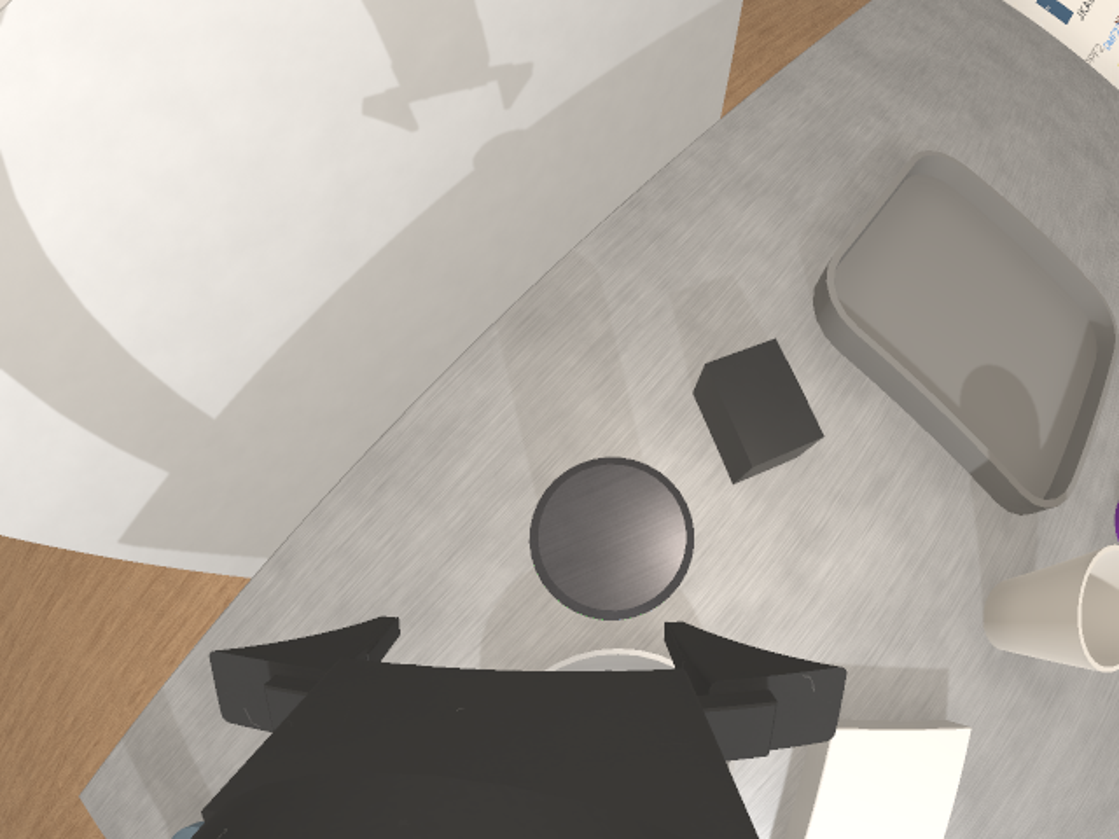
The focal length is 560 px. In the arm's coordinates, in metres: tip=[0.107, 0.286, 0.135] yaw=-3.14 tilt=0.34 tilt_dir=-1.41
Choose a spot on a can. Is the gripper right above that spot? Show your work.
Can: pixel (611, 539)
Where the gripper would land: (568, 611)
Error right in the picture ≈ 0.023 m
Error up in the picture ≈ 0.032 m
Picture right, in the arm's axes = (cos(yaw), sin(yaw)) = (cos(-3.14), sin(-3.14)) = (-1.000, -0.002)
Picture up, in the arm's axes = (-sin(yaw), cos(yaw)) = (0.002, -1.000)
Move = error right * picture right + error up * picture up = 0.023 * (-1.000, -0.002) + 0.032 * (0.002, -1.000) = (-0.023, -0.032) m
New position = tip + move = (0.107, 0.286) + (-0.023, -0.032) = (0.084, 0.254) m
Distance to move = sqrt((-0.023)^2 + (-0.032)^2) = 0.039 m
Lined up (within 0.02 m)? 0.039 >= 0.02, so no
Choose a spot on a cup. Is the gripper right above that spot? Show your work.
Cup: pixel (1053, 612)
Where the gripper would land: (568, 611)
Error right in the picture ≈ 0.279 m
Error up in the picture ≈ -0.024 m
Picture right, in the arm's axes = (cos(yaw), sin(yaw)) = (cos(-3.14), sin(-3.14)) = (-1.000, -0.002)
Picture up, in the arm's axes = (-sin(yaw), cos(yaw)) = (0.002, -1.000)
Move = error right * picture right + error up * picture up = 0.279 * (-1.000, -0.002) + (-0.024) * (0.002, -1.000) = (-0.279, 0.023) m
New position = tip + move = (0.107, 0.286) + (-0.279, 0.023) = (-0.172, 0.309) m
Distance to move = sqrt((-0.279)^2 + 0.023^2) = 0.280 m
Lined up (within 0.02 m)? 0.280 >= 0.02, so no
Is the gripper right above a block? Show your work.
Block: pixel (756, 409)
Where the gripper would land: (568, 611)
Error right in the picture ≈ 0.107 m
Error up in the picture ≈ 0.109 m
Picture right, in the arm's axes = (cos(yaw), sin(yaw)) = (cos(-3.14), sin(-3.14)) = (-1.000, -0.002)
Picture up, in the arm's axes = (-sin(yaw), cos(yaw)) = (0.002, -1.000)
Move = error right * picture right + error up * picture up = 0.107 * (-1.000, -0.002) + 0.109 * (0.002, -1.000) = (-0.107, -0.109) m
New position = tip + move = (0.107, 0.286) + (-0.107, -0.109) = (0.000, 0.177) m
Distance to move = sqrt((-0.107)^2 + (-0.109)^2) = 0.153 m
Lined up (within 0.02 m)? 0.153 >= 0.02, so no
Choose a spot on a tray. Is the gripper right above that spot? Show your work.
Tray: pixel (974, 329)
Where the gripper would land: (568, 611)
Error right in the picture ≈ 0.320 m
Error up in the picture ≈ 0.189 m
Picture right, in the arm's axes = (cos(yaw), sin(yaw)) = (cos(-3.14), sin(-3.14)) = (-1.000, -0.002)
Picture up, in the arm's axes = (-sin(yaw), cos(yaw)) = (0.002, -1.000)
Move = error right * picture right + error up * picture up = 0.320 * (-1.000, -0.002) + 0.189 * (0.002, -1.000) = (-0.320, -0.190) m
New position = tip + move = (0.107, 0.286) + (-0.320, -0.190) = (-0.213, 0.096) m
Distance to move = sqrt((-0.320)^2 + (-0.190)^2) = 0.372 m
Lined up (within 0.02 m)? 0.372 >= 0.02, so no
